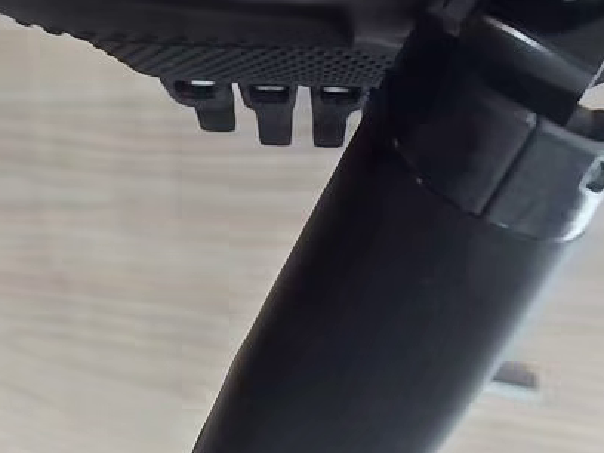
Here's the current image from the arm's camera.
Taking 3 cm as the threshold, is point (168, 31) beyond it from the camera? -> yes
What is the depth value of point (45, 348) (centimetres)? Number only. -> 44.3
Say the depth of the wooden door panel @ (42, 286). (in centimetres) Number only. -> 42.6
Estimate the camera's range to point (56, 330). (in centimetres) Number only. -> 42.8
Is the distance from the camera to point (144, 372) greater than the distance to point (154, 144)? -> yes
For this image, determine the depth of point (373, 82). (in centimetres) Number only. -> 8.3
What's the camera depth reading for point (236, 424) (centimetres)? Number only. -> 6.7
